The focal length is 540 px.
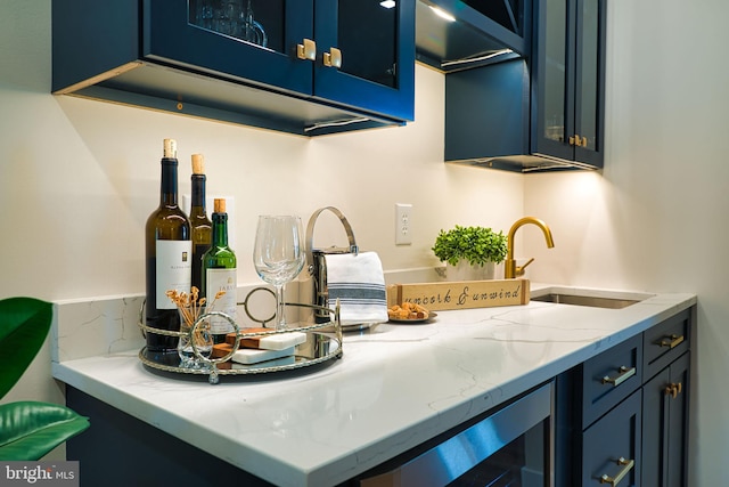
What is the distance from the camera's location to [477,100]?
186 cm

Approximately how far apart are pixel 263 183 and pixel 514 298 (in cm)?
87

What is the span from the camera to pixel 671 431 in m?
1.78

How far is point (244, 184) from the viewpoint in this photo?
4.17 feet

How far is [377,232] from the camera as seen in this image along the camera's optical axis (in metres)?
1.67

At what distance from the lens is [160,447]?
0.86 m

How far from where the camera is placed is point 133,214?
108 cm

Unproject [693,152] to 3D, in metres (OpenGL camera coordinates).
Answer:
(1.18, 0.33, -1.95)

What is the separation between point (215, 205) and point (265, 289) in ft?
0.88

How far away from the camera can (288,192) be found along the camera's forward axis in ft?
4.55

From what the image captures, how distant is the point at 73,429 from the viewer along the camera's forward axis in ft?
1.82

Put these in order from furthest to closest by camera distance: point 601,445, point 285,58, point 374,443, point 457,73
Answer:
point 457,73
point 601,445
point 285,58
point 374,443

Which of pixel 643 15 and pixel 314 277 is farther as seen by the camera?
pixel 643 15

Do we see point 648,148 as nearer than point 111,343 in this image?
No

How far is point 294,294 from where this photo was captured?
1.39 m

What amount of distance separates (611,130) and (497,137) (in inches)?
24.1

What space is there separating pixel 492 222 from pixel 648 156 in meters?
0.62

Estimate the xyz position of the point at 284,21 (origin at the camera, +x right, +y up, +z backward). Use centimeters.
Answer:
(-14, 39, -96)

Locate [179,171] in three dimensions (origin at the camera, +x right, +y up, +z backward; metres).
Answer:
(-0.39, 0.15, -1.14)

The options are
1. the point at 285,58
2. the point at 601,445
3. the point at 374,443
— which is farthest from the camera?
the point at 601,445

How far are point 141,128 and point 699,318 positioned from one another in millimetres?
1926

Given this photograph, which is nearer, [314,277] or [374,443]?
[374,443]

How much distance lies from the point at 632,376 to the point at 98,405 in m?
1.27
